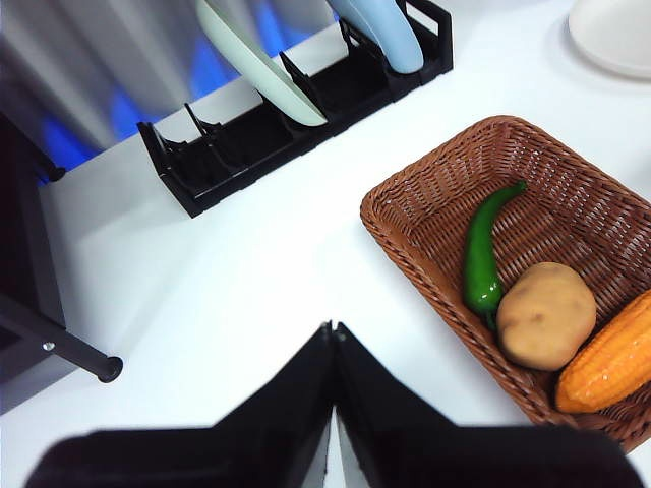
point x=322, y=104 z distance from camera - 614 millimetres
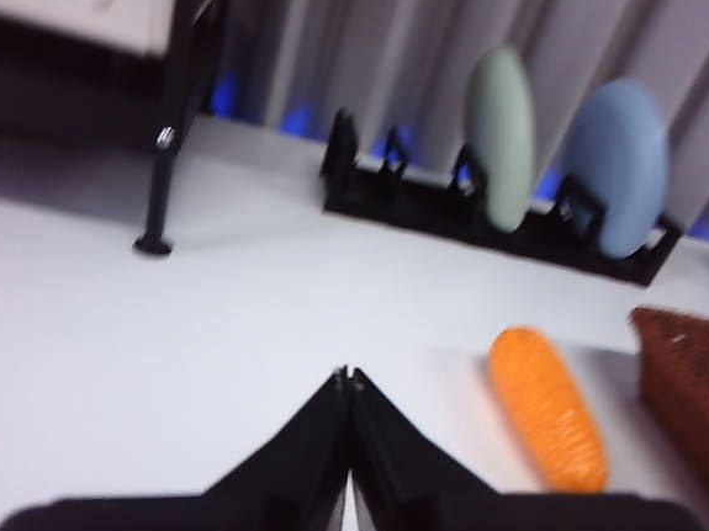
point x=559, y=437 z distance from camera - 332 millimetres
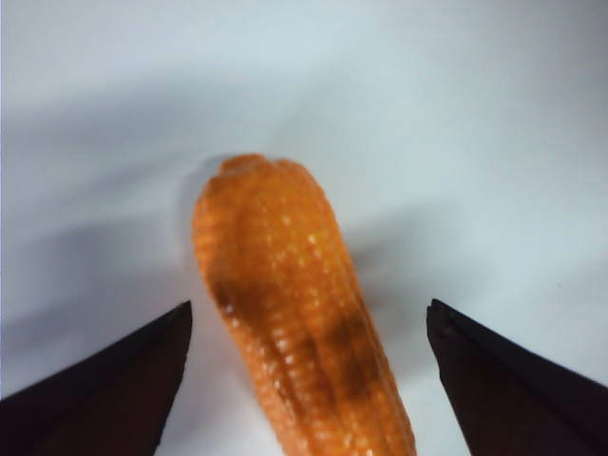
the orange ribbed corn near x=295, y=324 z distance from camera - 126 millimetres
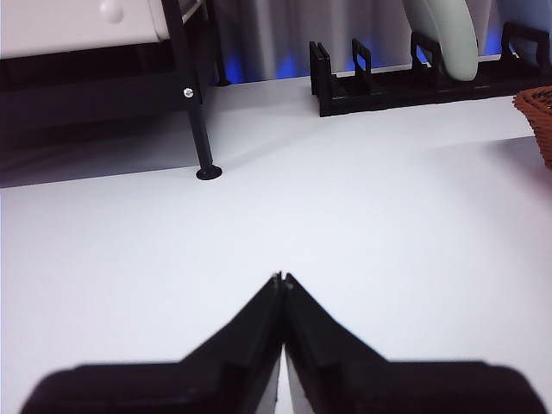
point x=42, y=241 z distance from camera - 355 millimetres
